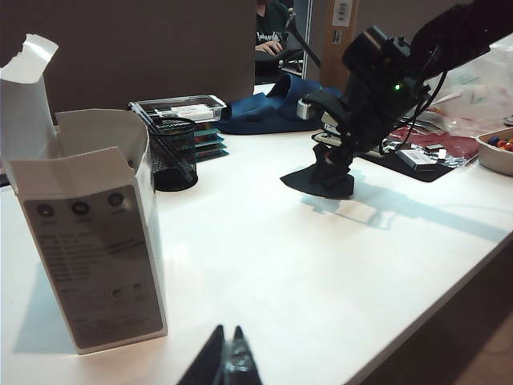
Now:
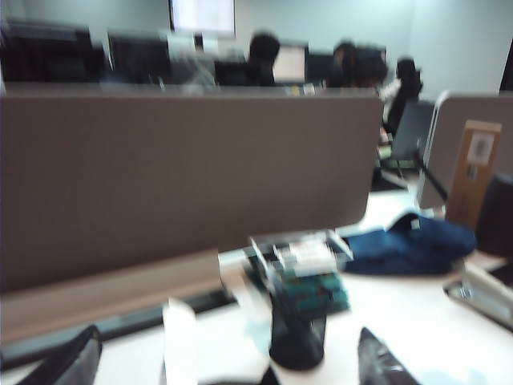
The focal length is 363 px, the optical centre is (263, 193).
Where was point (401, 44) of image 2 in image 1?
out of view
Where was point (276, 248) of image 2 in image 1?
[157, 110]
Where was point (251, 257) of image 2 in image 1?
hidden
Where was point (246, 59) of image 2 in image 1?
out of view
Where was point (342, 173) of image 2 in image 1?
[223, 43]
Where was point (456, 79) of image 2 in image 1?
out of view
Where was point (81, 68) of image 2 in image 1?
out of view
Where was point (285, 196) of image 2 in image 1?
[166, 63]
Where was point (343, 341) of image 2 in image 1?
[216, 172]
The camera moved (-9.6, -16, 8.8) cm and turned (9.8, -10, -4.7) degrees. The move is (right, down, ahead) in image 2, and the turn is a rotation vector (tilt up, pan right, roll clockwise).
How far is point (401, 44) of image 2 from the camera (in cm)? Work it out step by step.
Same point in image 1: out of view, so can't triangulate
Depth: about 518.2 cm
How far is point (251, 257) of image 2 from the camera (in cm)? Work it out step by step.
Same point in image 1: hidden, so can't triangulate
Depth: about 72.7 cm
